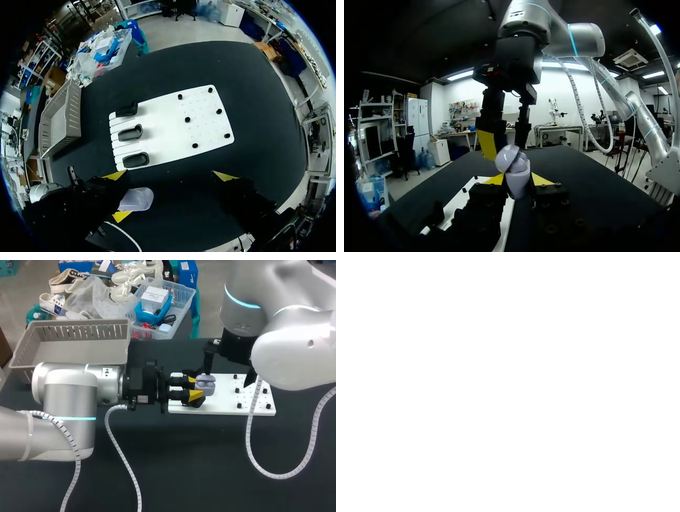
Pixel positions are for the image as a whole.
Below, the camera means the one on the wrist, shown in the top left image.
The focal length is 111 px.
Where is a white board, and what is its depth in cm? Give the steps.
Position in the image: (173, 123)
Edges: (160, 96), (177, 159)
Apparent span = sqrt((177 - 160)^2 + (159 - 96)^2) = 65 px
Actual span: about 16.0 cm
Depth = focal length * actual span / apparent span = 111 * 16.0 / 65 = 27.3 cm
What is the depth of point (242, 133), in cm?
24.3
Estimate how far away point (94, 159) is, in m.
0.271
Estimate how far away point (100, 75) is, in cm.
48.5
